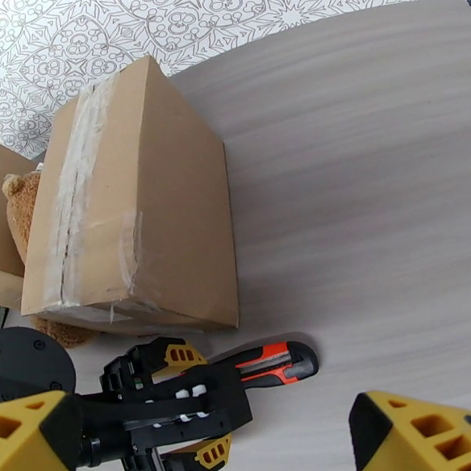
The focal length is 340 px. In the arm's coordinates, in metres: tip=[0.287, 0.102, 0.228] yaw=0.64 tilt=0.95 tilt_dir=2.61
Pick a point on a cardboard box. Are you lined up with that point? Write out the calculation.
Cardboard box: at (131, 240)
Where the gripper would land if lowered straight down: (340, 380)
Gap right in the image ≈ -0.094 m
Gap up in the image ≈ 0.093 m
Image right, in the arm's axes = (cos(yaw), sin(yaw)) = (cos(0.64), sin(0.64)) = (0.802, 0.597)
Image up, in the arm's axes = (-sin(yaw), cos(yaw)) = (-0.597, 0.802)
Move = gap right × image right + gap up × image up = -0.094 × (0.802, 0.597) + 0.093 × (-0.597, 0.802) = (-0.131, 0.018) m
Goal = tip + move = (0.287, 0.102) + (-0.131, 0.018) = (0.156, 0.120) m
Distance to move = √((-0.131)² + 0.018²) = 0.132 m
Lined up (within 0.02 m)? 0.132 ≥ 0.02, so no
